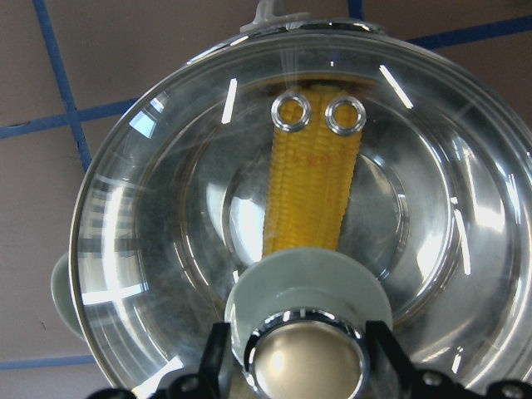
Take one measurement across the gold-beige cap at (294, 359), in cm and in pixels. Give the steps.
Actual span ~ 3.8 cm
Edges: (252, 359), (362, 359)
Apparent span = 362 - 252 = 110 px
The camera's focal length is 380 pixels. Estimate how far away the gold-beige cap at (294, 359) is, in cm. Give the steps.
Depth = focal length * actual span / apparent span = 380 * 3.8 / 110 = 13.1 cm
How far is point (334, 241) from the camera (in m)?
0.24
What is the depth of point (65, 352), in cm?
39.8
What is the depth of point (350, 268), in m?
0.15
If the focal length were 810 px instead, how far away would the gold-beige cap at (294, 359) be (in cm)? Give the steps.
Depth = focal length * actual span / apparent span = 810 * 3.8 / 110 = 28.0 cm
